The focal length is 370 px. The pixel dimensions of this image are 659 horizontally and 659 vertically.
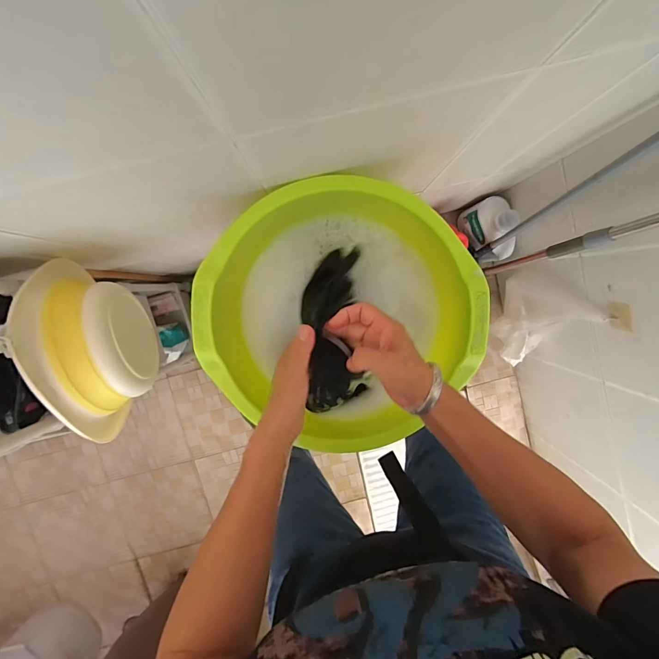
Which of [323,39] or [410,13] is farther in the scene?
[323,39]

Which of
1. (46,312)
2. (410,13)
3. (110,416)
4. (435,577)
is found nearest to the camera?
(435,577)

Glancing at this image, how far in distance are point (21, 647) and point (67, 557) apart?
248 mm

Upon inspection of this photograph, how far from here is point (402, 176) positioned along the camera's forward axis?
0.551 m

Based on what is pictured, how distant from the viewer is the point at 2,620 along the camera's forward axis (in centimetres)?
145.0

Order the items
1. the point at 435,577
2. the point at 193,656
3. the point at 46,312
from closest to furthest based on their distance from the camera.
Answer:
the point at 435,577 → the point at 193,656 → the point at 46,312

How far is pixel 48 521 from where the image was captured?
4.475 ft

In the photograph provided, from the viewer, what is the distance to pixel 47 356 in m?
0.505

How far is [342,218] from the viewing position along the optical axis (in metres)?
0.624

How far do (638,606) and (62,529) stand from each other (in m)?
1.642

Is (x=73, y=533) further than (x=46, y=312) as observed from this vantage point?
Yes

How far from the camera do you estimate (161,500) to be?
1345 mm

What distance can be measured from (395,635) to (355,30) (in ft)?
1.893

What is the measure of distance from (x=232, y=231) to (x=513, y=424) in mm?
1124

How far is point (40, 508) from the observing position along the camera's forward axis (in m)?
1.362

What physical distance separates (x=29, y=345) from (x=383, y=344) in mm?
447

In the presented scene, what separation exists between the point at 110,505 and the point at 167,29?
59.94 inches

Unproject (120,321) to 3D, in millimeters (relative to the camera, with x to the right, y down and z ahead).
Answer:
(-329, -14, 597)

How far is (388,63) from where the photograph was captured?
43.3 centimetres

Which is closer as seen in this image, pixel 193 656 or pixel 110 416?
pixel 193 656

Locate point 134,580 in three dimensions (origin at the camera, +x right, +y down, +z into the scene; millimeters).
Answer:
(-700, 903, 1375)

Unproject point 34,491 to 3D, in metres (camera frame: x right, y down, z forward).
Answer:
(-1.025, 0.560, 1.338)

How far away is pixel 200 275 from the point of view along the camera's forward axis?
1.699ft
